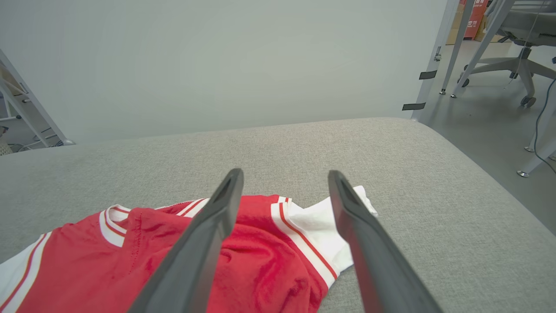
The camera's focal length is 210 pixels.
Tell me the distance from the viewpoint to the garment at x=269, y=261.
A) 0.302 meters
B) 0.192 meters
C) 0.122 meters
B)
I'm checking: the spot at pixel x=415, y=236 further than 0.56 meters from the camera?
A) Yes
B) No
B)
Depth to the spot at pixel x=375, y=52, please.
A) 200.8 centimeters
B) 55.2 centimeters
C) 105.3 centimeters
B)
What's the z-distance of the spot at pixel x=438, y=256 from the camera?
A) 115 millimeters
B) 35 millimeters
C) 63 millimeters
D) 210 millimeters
D)
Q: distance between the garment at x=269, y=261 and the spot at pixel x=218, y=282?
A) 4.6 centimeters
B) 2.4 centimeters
A)
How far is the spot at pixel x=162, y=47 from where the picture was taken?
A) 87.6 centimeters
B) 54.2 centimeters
B)
